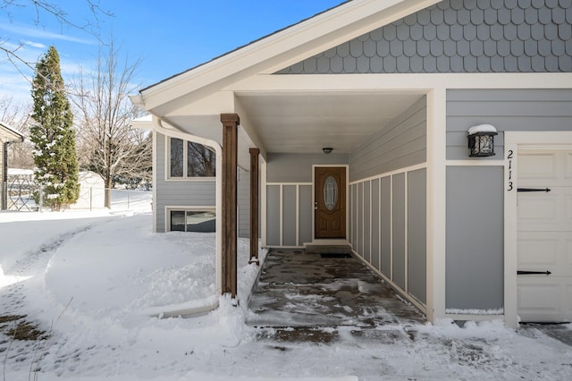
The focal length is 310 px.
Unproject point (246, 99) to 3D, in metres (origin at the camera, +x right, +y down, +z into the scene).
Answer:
(-0.46, -1.06, 3.62)

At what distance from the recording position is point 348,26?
3.15 metres

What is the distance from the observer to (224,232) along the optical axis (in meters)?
3.39

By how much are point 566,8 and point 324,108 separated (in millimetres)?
2688

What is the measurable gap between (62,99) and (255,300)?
14.3 metres

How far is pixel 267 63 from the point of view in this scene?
10.8 ft

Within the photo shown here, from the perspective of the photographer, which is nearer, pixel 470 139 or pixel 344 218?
pixel 470 139

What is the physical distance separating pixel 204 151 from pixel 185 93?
6.23 m

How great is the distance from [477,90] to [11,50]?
15.7 feet

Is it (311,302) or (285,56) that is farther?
(311,302)

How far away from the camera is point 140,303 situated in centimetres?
350

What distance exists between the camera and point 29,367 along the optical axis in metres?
2.48

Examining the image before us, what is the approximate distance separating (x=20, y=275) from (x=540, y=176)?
7444 mm

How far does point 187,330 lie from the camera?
9.72ft

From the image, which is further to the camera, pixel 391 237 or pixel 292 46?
pixel 391 237

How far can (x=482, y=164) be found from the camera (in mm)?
3293

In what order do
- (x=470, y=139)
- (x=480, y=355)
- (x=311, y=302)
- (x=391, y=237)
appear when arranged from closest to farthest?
(x=480, y=355), (x=470, y=139), (x=311, y=302), (x=391, y=237)

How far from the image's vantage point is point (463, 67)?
10.9ft

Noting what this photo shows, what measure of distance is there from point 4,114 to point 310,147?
78.7 ft

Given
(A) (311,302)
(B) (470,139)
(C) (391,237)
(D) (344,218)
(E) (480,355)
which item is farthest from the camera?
(D) (344,218)

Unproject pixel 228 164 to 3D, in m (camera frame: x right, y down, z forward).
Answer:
(-0.63, -0.29, 3.40)

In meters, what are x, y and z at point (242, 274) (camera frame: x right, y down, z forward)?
(-0.65, 1.26, 4.68)

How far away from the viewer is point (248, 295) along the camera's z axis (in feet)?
12.6
